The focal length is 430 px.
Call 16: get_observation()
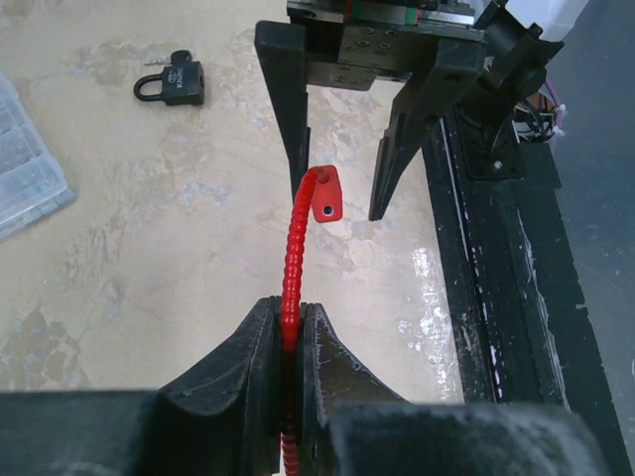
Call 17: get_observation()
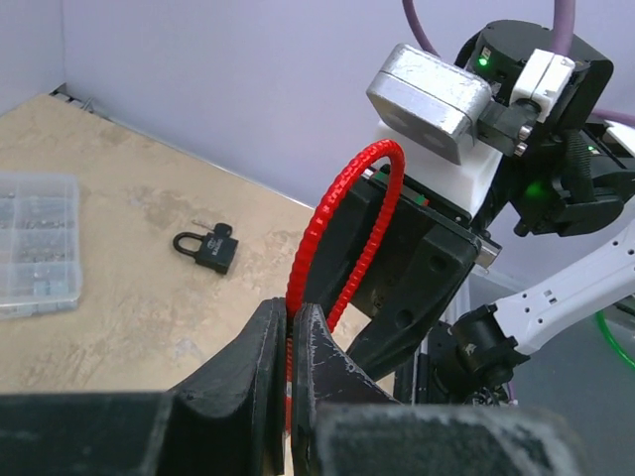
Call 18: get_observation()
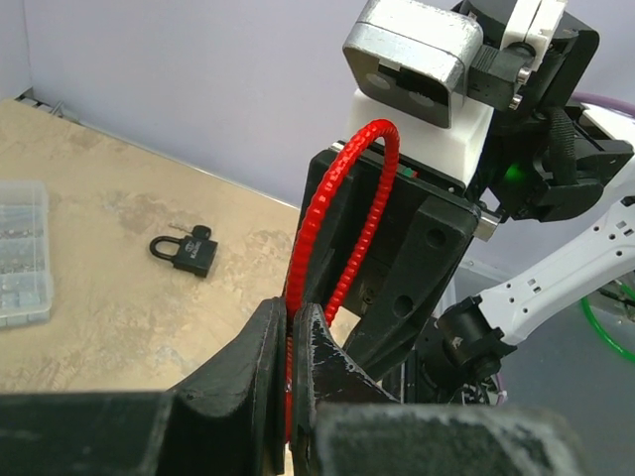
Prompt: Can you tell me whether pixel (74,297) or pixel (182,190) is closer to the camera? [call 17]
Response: pixel (74,297)

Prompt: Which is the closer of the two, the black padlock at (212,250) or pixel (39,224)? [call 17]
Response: pixel (39,224)

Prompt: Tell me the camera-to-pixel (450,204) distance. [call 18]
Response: about 17.0 centimeters

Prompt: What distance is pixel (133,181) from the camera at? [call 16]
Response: about 50.6 centimeters

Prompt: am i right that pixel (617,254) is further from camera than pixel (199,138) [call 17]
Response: no

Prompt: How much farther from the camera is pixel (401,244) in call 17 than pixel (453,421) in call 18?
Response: 17.9 centimeters

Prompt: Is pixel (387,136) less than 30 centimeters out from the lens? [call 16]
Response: yes

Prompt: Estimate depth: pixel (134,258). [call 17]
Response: about 58.0 centimeters

